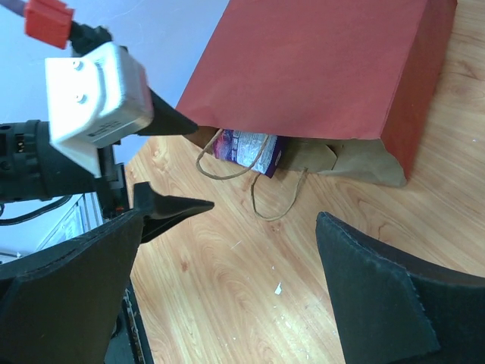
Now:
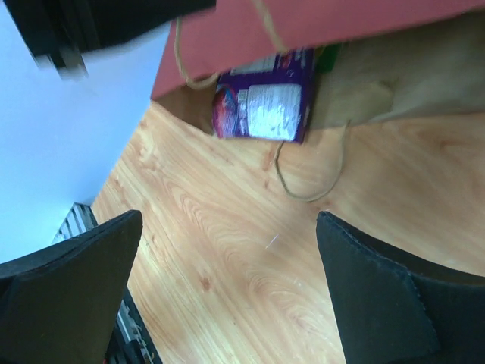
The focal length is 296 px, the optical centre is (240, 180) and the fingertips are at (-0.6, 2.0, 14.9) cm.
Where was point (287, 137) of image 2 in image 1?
[262, 171]
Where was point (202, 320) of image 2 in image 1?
[176, 292]
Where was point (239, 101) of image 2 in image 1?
[234, 136]
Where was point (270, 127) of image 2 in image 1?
[251, 161]
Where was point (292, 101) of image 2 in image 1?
[270, 146]
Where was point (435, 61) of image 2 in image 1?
[367, 142]
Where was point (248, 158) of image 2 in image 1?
[233, 179]
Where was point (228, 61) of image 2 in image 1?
[230, 125]
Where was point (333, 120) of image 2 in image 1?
[295, 166]
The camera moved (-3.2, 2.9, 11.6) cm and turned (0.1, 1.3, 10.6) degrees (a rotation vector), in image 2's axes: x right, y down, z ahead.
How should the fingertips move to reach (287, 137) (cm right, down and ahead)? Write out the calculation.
Same point in image 1: (262, 171)
Lens distortion: small
Without the rotation = (262, 171) rotated by (-0.1, -1.3, -10.6) degrees = (253, 168)
Disparity in x = 253 - 287 = -34 px
Pixels from centre = 253 - 240 = 13 px
Depth = (focal length * move right - pixels from centre * move ahead) / disparity = (296 * (-3.2) - 13 * 11.6) / (-34) = (-947.2 - 150.8) / (-34) = -1098 / (-34) = 32.3 cm
Right of the camera = (x - centre x) * depth / focal length = (287 - 240) * 32.3 / 296 = 5.1 cm
Down from the camera = (y - centre y) * depth / focal length = (137 - 180) * 32.3 / 296 = -4.7 cm
From the fingertips = (right, down, depth) - fingertips = (5.1, -4.7, 32.3) - (-0.6, 2.0, 14.9) = (5.7, -6.7, 17.4) cm
Would the fingertips close on that exact spot? no
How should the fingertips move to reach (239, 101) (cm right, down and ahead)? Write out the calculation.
Same point in image 1: (234, 136)
Lens distortion: small
Without the rotation = (234, 136) rotated by (-0.1, -1.3, -10.6) degrees = (219, 139)
Disparity in y = 139 - 101 = 38 px
Pixels from centre = 139 - 180 = -41 px
Depth = (focal length * move down - pixels from centre * move ahead) / disparity = (296 * 2.9 - (-41) * 11.6) / 38 = (858.4 - (-475.6)) / 38 = 1334 / 38 = 35.1 cm
Right of the camera = (x - centre x) * depth / focal length = (239 - 240) * 35.1 / 296 = -0.1 cm
Down from the camera = (y - centre y) * depth / focal length = (101 - 180) * 35.1 / 296 = -9.4 cm
From the fingertips = (right, down, depth) - fingertips = (-0.1, -9.4, 35.1) - (-0.6, 2.0, 14.9) = (0.5, -11.4, 20.2) cm
Would the fingertips close on that exact spot? no
